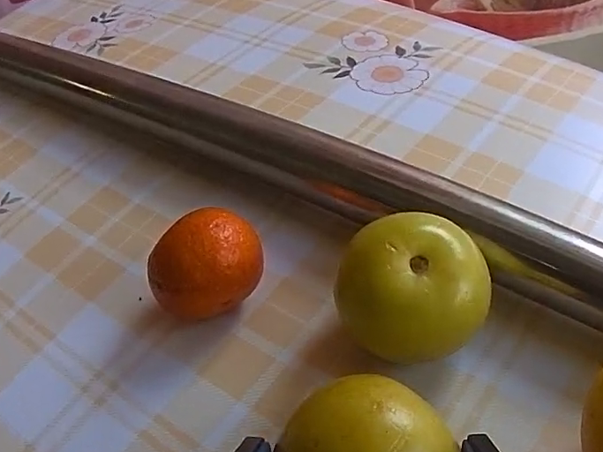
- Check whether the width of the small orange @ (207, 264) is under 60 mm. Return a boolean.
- true
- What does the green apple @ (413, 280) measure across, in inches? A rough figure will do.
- 2 in
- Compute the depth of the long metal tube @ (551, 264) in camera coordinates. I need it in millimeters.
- 210 mm
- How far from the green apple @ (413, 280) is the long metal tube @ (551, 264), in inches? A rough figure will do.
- 2 in
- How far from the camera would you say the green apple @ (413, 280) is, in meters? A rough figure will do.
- 0.19 m
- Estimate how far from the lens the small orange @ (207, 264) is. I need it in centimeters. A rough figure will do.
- 21 cm
